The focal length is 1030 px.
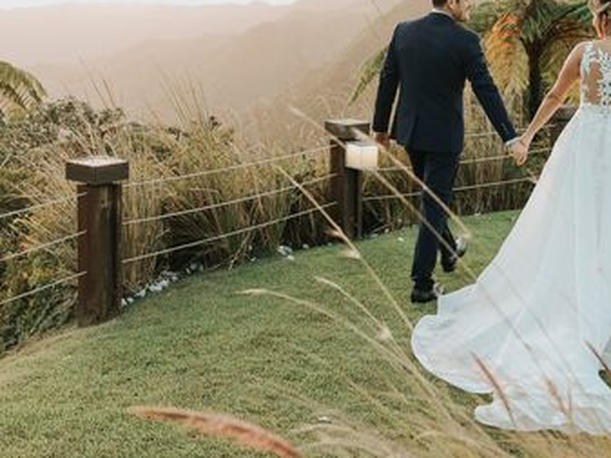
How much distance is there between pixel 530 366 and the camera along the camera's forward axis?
3787 millimetres

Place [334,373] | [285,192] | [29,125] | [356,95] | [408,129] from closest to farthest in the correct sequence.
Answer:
[334,373] < [408,129] < [285,192] < [356,95] < [29,125]

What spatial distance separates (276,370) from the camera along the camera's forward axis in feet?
13.6

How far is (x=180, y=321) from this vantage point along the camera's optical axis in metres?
4.90

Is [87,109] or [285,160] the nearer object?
[285,160]

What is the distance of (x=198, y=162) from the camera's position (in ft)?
20.4

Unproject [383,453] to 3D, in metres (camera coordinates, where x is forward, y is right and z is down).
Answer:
(1.67, 0.13, 0.36)

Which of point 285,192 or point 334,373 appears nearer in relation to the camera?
point 334,373

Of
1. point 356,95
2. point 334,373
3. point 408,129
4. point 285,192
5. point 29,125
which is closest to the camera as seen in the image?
point 334,373

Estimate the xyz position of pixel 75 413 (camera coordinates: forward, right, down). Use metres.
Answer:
(3.81, -0.84, 0.67)

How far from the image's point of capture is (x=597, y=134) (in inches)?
164

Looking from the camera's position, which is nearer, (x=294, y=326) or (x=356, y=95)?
(x=294, y=326)

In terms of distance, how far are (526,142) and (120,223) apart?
2.05 m

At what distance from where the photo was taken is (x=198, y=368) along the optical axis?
4.24 meters

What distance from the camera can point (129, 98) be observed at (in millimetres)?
6465

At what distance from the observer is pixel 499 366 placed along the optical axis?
12.5 feet

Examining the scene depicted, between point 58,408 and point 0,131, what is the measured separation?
13.0 m

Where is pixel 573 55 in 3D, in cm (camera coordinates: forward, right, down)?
(428, 113, -73)

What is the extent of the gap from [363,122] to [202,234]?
4.19ft

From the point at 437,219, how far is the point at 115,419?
208 cm

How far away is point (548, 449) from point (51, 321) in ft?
13.6

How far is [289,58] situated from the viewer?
7322cm

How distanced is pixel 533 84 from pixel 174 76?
4.26m
